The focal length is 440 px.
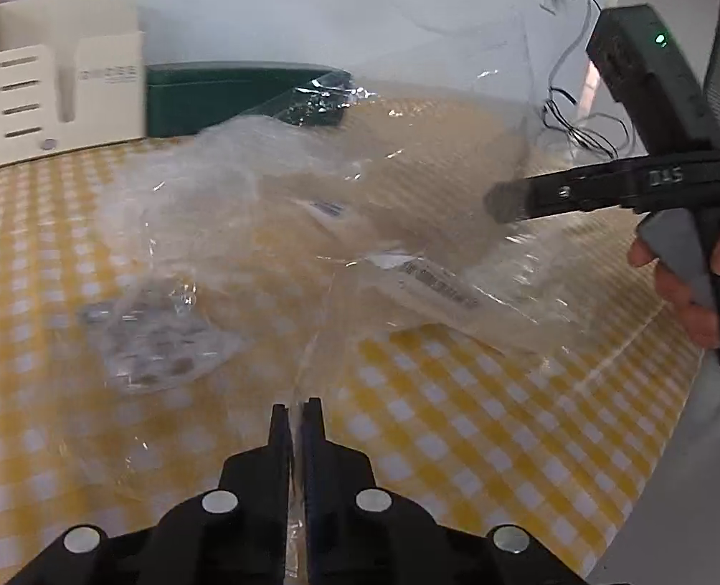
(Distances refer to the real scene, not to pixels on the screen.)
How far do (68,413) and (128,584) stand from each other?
12.1 centimetres

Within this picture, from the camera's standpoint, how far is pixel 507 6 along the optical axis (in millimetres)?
756

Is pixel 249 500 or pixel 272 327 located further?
pixel 272 327

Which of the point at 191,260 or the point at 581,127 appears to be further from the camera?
the point at 581,127

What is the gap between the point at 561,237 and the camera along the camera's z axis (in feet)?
1.331

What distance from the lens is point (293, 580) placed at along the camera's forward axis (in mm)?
121

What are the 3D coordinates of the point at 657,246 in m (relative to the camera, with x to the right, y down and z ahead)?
(0.180, -0.028, 0.221)

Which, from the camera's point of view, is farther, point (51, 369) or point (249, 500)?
point (51, 369)

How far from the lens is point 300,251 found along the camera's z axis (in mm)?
253

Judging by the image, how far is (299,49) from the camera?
22.09 inches

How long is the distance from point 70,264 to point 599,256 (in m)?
0.454

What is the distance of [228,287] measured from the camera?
0.232 m

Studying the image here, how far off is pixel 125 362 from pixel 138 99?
32.1cm

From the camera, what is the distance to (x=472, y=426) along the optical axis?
19.3 centimetres

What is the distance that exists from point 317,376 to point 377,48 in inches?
24.45

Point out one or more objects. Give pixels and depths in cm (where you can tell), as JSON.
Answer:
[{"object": "large clear plastic bag", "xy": [370, 199]}, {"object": "silver foil blister pack", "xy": [155, 343], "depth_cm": 19.0}]

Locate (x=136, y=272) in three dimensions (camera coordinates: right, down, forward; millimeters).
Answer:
(-127, -12, 231)

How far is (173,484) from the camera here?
138mm
